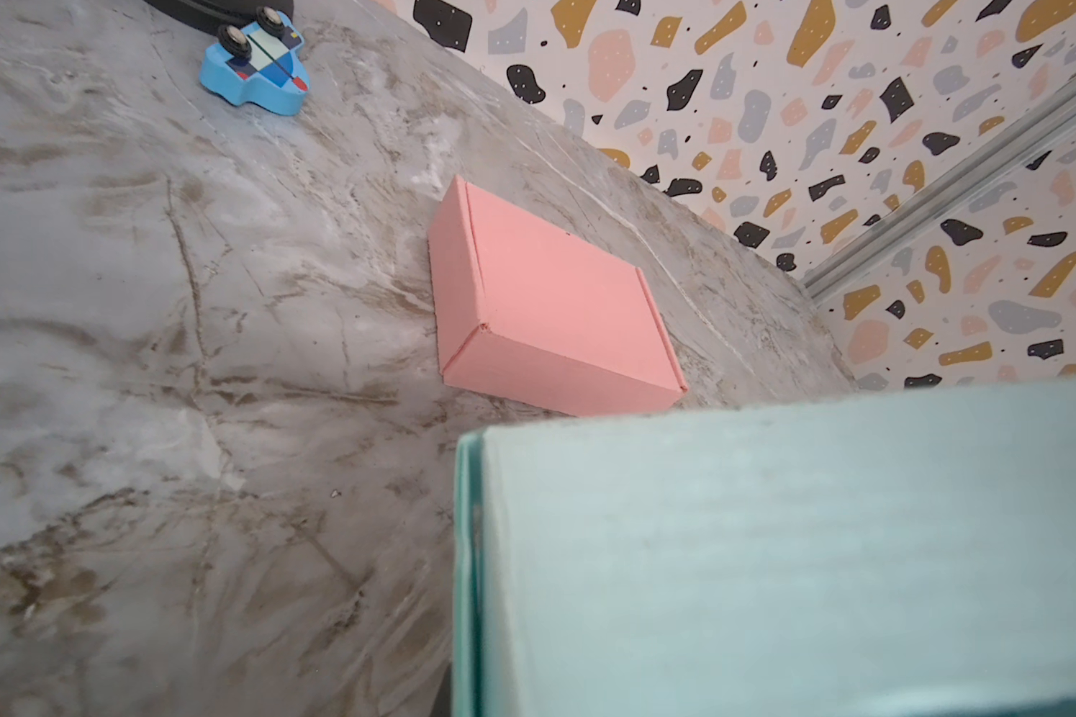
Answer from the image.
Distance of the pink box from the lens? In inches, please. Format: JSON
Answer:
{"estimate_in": 10.0}
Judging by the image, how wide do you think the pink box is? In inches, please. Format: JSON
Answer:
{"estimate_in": 6.5}
